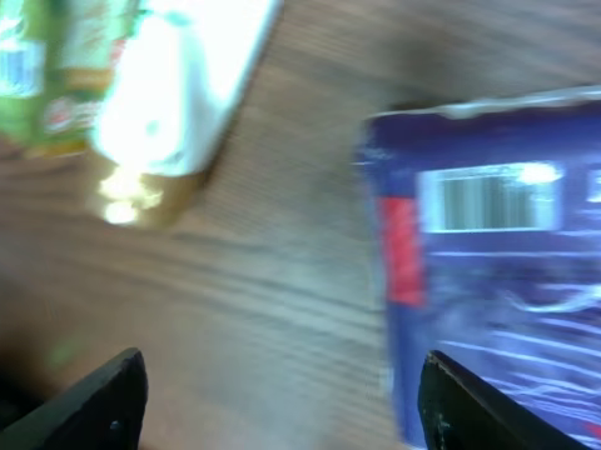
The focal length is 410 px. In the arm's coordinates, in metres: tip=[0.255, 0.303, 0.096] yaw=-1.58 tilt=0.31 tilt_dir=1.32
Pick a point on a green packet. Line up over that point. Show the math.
Green packet: at (49, 43)
Spot straight below the gripper: (349, 223)
Gap right in the image ≈ -0.109 m
Gap up in the image ≈ 0.076 m
Image right, in the arm's axes = (cos(yaw), sin(yaw)) = (cos(-1.58), sin(-1.58)) = (-0.009, -1.000)
Image up, in the arm's axes = (-sin(yaw), cos(yaw)) = (1.000, -0.009)
Move = gap right · image right + gap up · image up = -0.109 · (-0.009, -1.000) + 0.076 · (1.000, -0.009) = (0.077, 0.108) m
Goal = tip + move = (0.255, 0.303) + (0.077, 0.108) = (0.332, 0.411) m
Length of the move = √(0.077² + 0.108²) = 0.133 m
Already lined up (within 0.02 m)? 0.133 ≥ 0.02, so no
